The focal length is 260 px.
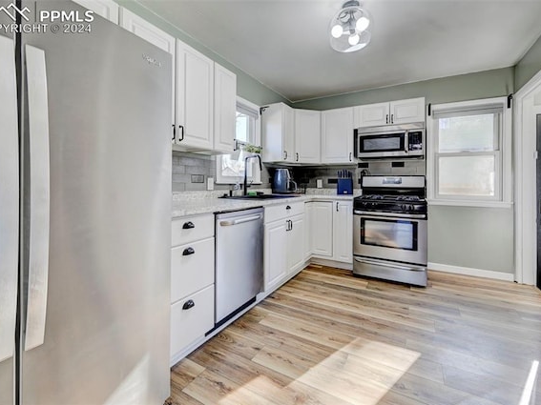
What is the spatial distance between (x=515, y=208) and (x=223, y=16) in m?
3.57

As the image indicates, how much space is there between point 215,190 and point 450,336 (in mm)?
2355

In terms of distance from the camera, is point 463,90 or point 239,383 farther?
point 463,90

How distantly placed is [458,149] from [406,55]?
1.38 metres

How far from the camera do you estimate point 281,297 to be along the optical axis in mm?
2529

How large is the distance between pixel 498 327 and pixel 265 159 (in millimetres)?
2842

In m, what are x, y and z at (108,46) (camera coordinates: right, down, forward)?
(-0.57, -0.55, 0.93)

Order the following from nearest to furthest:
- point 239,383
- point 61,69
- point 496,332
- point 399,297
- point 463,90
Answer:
point 61,69
point 239,383
point 496,332
point 399,297
point 463,90

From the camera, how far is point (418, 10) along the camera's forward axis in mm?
1957

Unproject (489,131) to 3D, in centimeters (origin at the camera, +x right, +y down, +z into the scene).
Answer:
(265, -86, 305)

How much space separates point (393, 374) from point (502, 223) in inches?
101

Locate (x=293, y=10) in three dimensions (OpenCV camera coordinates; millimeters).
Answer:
(180, -1471, 1993)

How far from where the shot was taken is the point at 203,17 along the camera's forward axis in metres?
2.14

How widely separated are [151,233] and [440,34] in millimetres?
2855

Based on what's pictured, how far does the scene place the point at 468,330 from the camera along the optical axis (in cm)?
191

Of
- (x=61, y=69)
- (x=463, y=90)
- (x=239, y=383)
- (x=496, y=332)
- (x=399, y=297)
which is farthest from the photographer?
(x=463, y=90)

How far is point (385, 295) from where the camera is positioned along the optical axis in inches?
101

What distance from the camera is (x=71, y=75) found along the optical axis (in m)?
0.83

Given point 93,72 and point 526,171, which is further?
point 526,171

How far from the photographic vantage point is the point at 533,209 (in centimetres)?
266

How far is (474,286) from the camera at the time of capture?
108 inches

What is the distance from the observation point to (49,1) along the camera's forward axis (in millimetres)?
789

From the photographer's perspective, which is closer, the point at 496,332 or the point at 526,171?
the point at 496,332
